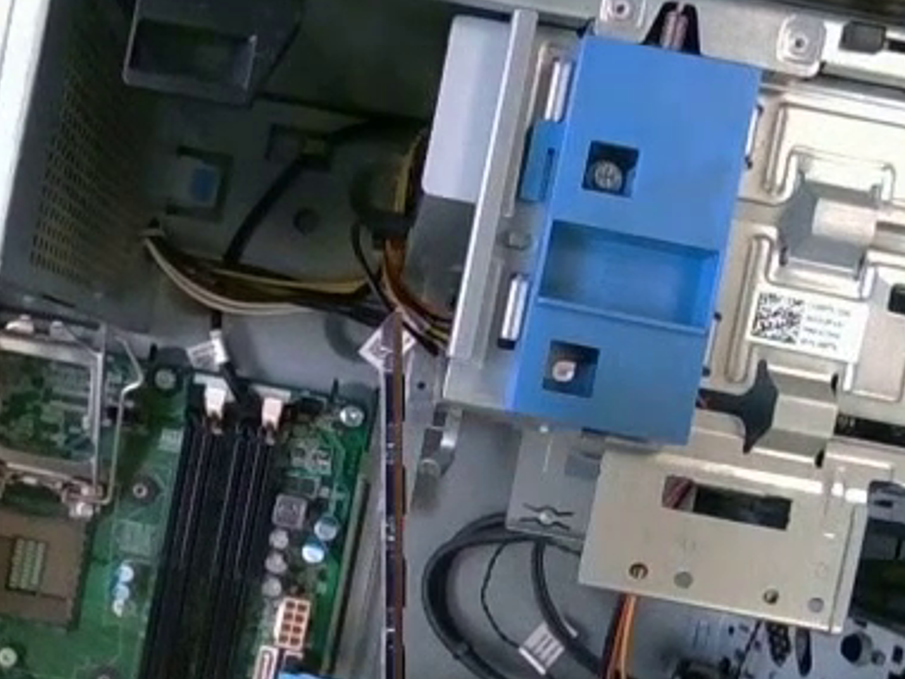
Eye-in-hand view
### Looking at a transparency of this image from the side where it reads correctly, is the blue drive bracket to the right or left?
Right

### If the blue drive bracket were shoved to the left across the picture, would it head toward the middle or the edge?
The middle

